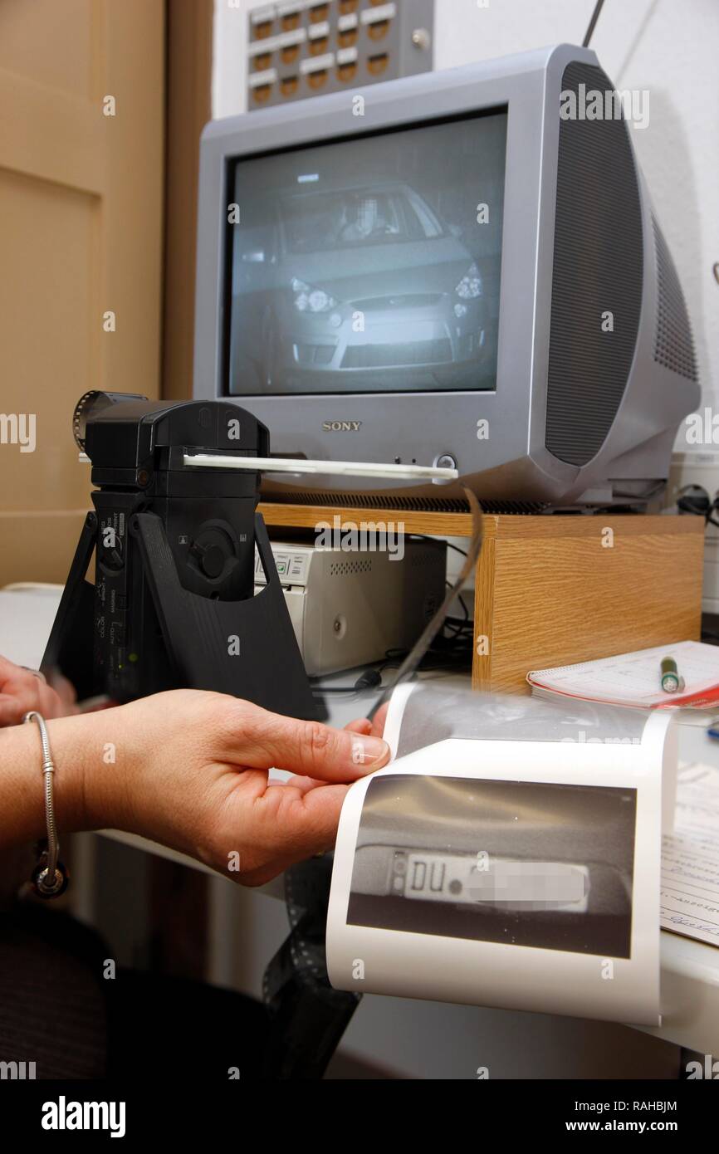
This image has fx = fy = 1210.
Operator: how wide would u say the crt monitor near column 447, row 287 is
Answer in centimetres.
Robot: 40.8 centimetres.
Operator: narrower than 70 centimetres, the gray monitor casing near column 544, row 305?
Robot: Yes.
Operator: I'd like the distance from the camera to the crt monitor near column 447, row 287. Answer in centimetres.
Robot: 101.9 centimetres.
